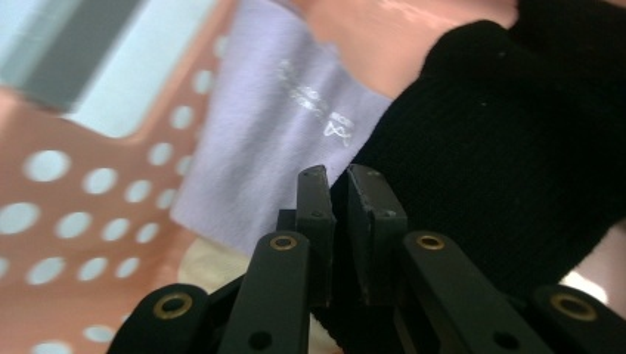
Find the depth of point x=611, y=224. In m, please. Approximately 0.099 meters
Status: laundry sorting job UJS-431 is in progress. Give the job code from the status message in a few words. UJS-431
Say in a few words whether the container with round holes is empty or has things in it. has things in it
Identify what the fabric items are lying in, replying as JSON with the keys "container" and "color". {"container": "plastic basket with holes", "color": "pinkish orange"}
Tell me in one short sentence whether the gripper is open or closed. The gripper is nearly closed, with only a narrow gap between its jaws.
